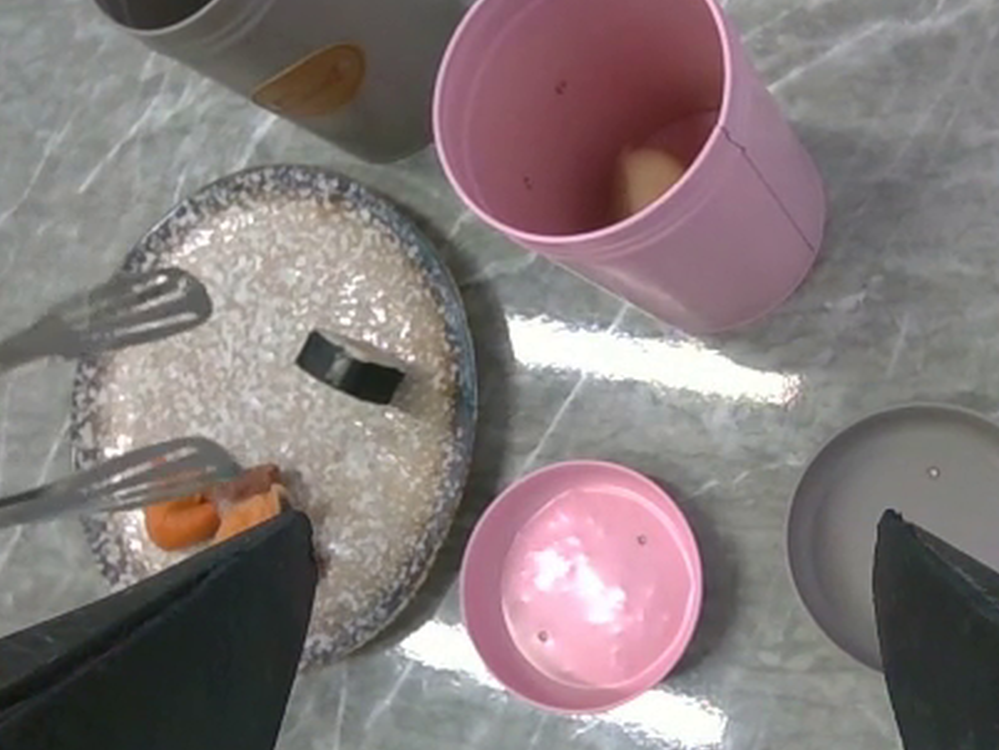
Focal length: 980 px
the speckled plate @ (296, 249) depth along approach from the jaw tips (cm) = 33.2
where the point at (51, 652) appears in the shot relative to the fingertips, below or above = below
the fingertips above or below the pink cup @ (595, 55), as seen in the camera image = below
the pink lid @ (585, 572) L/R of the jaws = left
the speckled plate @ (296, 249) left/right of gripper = left
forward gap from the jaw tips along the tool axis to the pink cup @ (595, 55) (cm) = 27.7
